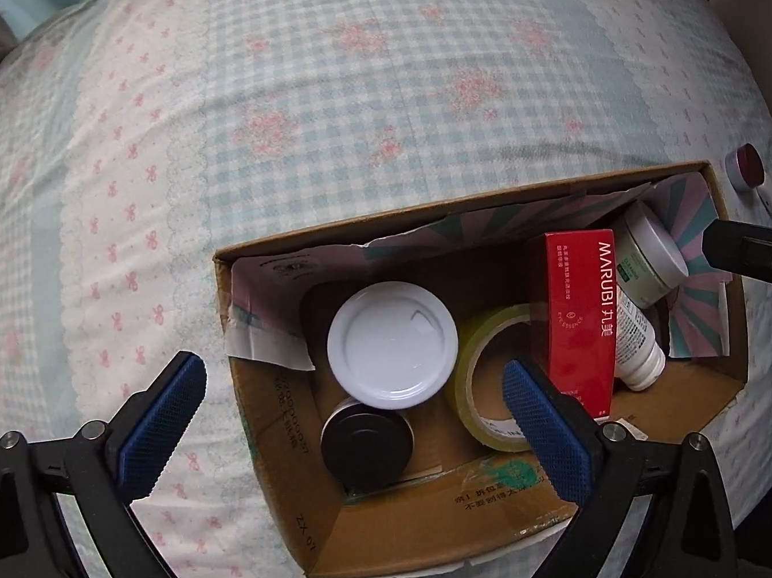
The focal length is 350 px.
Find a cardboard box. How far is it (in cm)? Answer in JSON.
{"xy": [471, 501], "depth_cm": 15.9}
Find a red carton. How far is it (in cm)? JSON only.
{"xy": [573, 276], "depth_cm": 15.3}
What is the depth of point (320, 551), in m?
0.138
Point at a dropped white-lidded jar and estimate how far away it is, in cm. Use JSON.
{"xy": [391, 341], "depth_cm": 18.1}
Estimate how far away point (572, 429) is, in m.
0.068
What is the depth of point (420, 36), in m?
0.268
